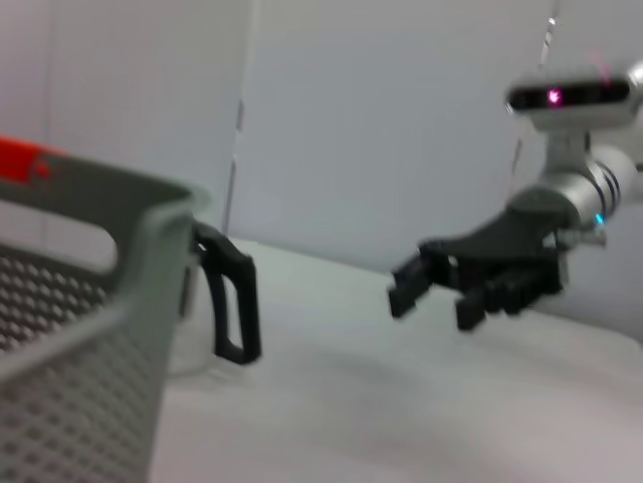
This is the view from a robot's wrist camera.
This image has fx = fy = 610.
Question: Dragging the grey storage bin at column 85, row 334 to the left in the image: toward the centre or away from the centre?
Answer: Away from the centre

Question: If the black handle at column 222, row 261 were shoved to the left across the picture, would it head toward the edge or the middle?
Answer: The edge

